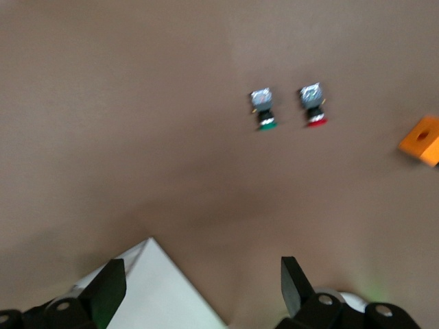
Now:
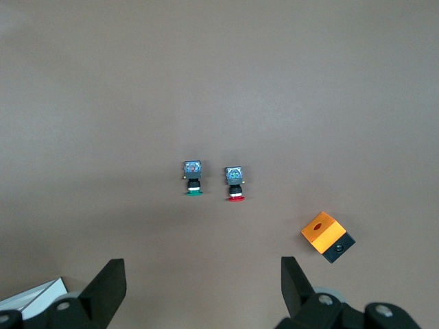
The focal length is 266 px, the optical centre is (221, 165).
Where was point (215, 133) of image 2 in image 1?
[280, 50]
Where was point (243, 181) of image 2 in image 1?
[322, 101]
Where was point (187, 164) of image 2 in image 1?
[255, 94]
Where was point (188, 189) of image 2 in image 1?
[260, 123]
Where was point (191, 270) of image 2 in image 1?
[278, 208]
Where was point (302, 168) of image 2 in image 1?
[394, 69]
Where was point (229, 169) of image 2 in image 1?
[304, 90]
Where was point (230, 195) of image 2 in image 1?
[310, 120]
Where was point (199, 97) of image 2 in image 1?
[253, 9]
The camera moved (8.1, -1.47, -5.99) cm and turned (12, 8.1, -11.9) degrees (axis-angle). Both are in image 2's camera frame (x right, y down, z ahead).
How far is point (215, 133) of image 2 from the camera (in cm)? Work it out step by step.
In image 1: (280, 50)
Lens distortion: small
With the camera's turn undone = (280, 50) rotated by (-12, -8.1, 11.9) degrees = (254, 123)
Parallax in x = 254 - 215 = 39 px
Pixels from centre = 254 - 221 = 33 px
Depth = (focal length · move right - pixels from centre · move ahead) / parallax = (266 · 8.1 - 33 · (-5.99)) / 39 = (2154.6 - (-197.67)) / 39 = 2352.27 / 39 = 60.3 cm
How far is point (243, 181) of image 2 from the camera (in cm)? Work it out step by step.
In image 1: (322, 101)
Lens distortion: small
With the camera's turn undone = (322, 101) rotated by (-12, -8.1, 11.9) degrees = (284, 176)
Parallax in x = 284 - 243 = 41 px
Pixels from centre = 284 - 221 = 63 px
Depth = (focal length · move right - pixels from centre · move ahead) / parallax = (266 · 8.1 - 63 · (-5.99)) / 41 = (2154.6 - (-377.37)) / 41 = 2531.97 / 41 = 61.8 cm
